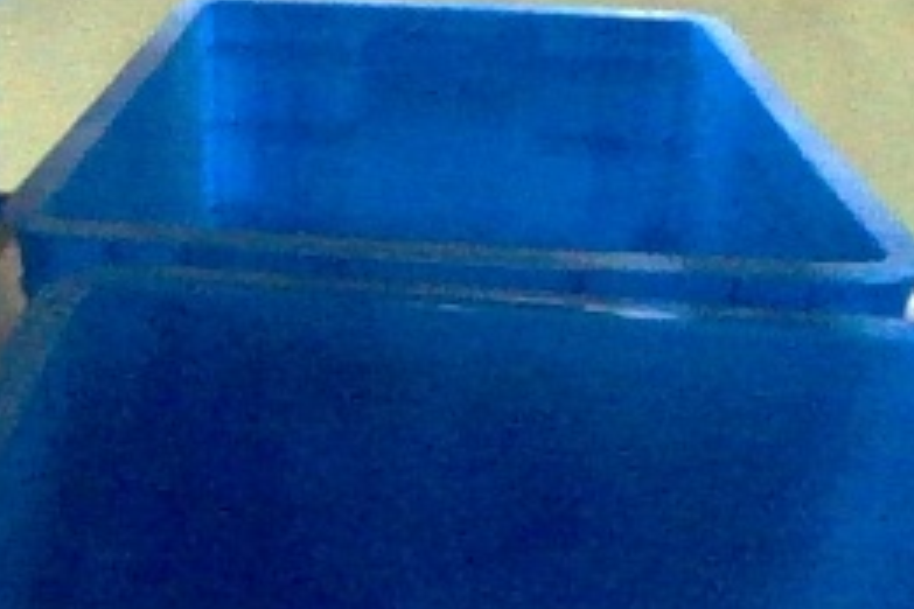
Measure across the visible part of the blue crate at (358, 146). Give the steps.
Actual size ~ 32.4 cm
Opposite edges: (71, 136), (844, 164)
Size in the image = sqrt((844 - 71)**2 + (164 - 136)**2) = 774 px
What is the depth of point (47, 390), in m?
0.40
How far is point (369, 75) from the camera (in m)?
0.87
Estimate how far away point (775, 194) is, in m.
0.64
